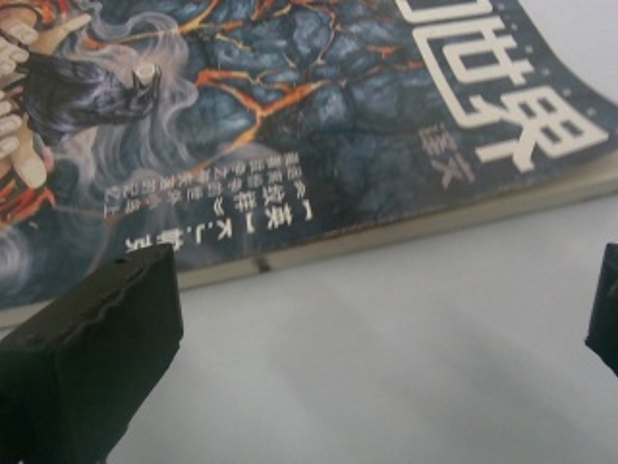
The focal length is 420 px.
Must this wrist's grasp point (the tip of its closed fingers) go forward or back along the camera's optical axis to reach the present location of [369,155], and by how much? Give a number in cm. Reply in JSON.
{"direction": "forward", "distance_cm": 2.4}

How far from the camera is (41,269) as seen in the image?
5.01 inches

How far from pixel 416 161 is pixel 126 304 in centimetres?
9.4

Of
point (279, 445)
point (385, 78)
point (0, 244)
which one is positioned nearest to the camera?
point (279, 445)

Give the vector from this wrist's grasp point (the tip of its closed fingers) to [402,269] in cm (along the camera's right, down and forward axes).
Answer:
(1.1, 0.5, 1.9)

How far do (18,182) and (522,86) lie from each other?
17.4cm

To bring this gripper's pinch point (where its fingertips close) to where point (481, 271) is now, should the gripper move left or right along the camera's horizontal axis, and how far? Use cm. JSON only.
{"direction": "right", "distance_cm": 3.5}

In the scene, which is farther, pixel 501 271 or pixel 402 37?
pixel 402 37

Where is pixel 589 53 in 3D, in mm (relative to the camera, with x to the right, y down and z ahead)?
(123, -78, 172)

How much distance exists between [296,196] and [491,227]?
0.212 ft

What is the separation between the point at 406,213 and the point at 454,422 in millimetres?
58

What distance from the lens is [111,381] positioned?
6.6 cm

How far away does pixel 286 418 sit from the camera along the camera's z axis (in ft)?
0.369

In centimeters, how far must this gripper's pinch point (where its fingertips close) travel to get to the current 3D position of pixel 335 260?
2.6

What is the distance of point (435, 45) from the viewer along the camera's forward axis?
0.159 metres

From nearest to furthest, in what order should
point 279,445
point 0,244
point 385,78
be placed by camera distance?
point 279,445 < point 0,244 < point 385,78

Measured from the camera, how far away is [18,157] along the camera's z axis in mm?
149

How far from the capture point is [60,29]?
180 mm

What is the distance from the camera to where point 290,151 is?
14.0 cm

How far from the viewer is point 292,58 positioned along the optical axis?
16.2cm

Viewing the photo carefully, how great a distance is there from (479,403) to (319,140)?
94mm

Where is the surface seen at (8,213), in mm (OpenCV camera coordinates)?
(-92, -6, 138)

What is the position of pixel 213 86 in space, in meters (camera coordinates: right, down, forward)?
(-0.035, -0.054, 0.159)

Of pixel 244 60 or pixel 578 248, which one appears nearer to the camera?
pixel 578 248

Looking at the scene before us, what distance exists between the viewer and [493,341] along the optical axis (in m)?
0.117

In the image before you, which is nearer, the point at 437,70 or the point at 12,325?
the point at 12,325

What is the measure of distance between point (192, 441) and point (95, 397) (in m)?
0.058
